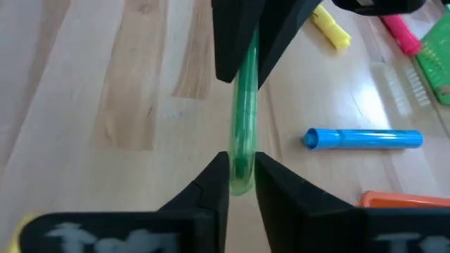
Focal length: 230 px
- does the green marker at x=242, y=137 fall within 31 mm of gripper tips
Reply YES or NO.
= YES
